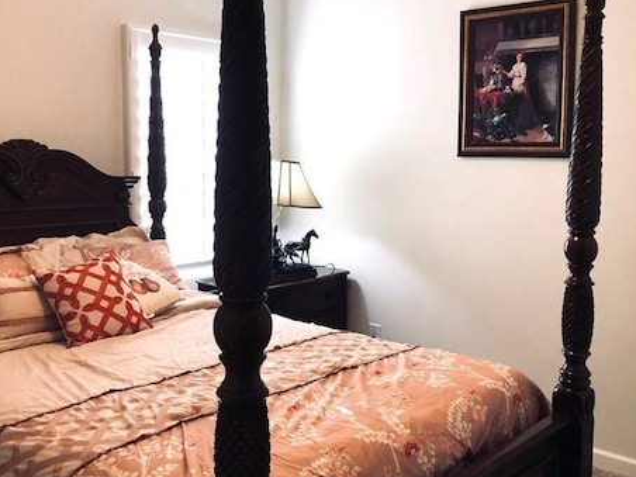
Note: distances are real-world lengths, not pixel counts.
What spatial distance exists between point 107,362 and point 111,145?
157 cm

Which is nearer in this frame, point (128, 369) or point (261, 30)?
point (261, 30)

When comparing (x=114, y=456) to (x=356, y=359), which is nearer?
(x=114, y=456)

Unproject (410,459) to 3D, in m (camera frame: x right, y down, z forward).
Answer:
(0.23, 0.55, 1.78)

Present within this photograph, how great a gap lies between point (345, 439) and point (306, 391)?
1.15ft

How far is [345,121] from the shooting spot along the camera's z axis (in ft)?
13.6

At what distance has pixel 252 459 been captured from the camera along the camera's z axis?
1.20 m

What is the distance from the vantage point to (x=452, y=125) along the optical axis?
3701mm

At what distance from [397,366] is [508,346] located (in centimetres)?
149

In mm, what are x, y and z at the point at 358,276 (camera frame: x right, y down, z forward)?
(236, 223, 4180)

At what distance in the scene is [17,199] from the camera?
301cm

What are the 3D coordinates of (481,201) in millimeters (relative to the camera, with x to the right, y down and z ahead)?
(836, -188, 3630)

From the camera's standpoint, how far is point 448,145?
12.2ft

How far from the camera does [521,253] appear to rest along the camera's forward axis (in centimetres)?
352

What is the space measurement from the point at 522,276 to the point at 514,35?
3.86 feet

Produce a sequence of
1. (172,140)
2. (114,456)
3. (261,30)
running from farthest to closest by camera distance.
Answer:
(172,140)
(114,456)
(261,30)

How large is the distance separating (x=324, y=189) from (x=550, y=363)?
1635 millimetres

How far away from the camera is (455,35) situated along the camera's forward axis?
3.65 meters

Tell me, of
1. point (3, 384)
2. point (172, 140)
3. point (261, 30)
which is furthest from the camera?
point (172, 140)

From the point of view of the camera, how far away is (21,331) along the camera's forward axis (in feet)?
8.10

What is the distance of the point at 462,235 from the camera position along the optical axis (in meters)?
3.71

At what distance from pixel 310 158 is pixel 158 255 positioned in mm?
1494
